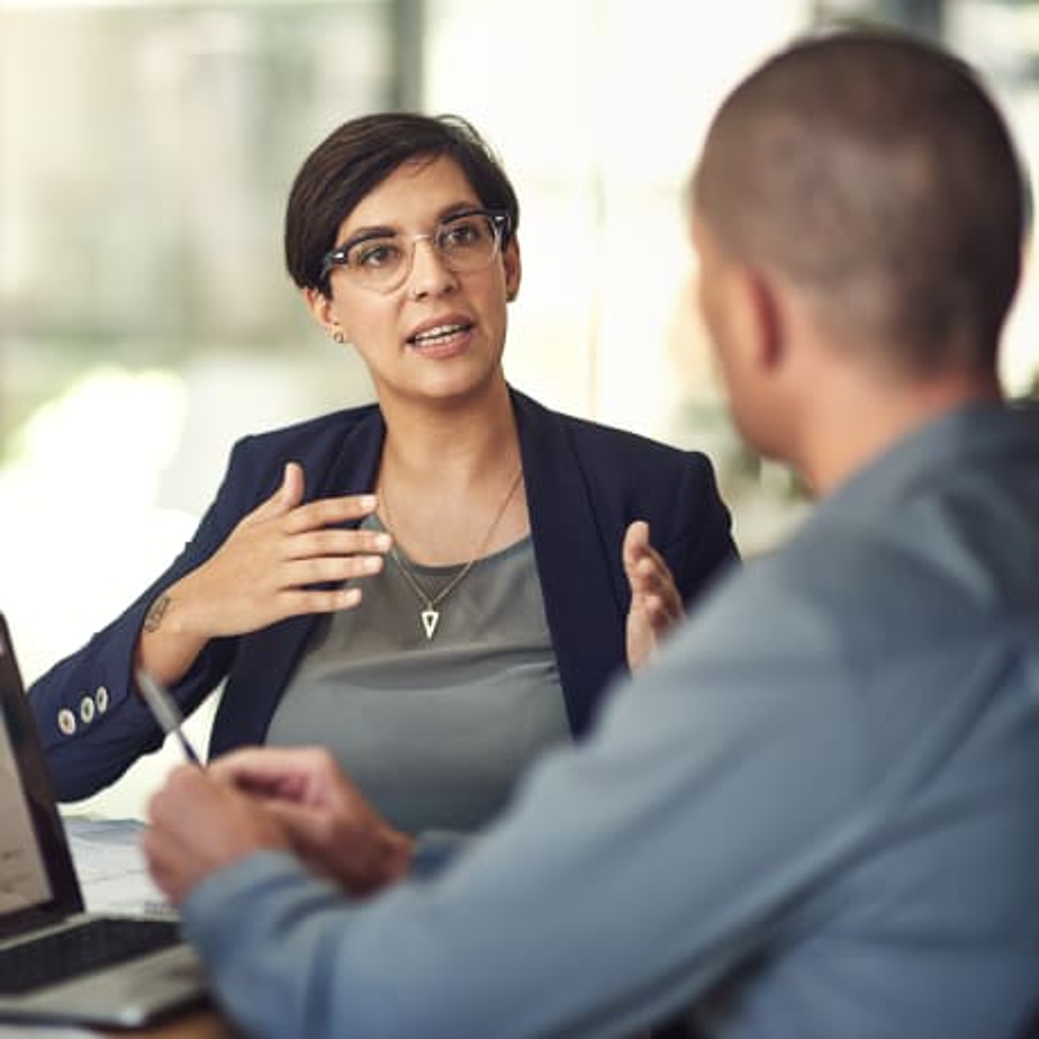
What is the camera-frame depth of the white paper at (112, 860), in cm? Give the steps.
Opposite edges: (64, 817), (173, 917)
Actual span across the view ≈ 8.9 cm
Span in pixels = sqrt((173 - 64)^2 + (917 - 817)^2) = 148 px
Focal length ≈ 2840 px
Distance from the camera = focal length * actual span / span in pixels = 2840 * 8.9 / 148 = 170.8 cm
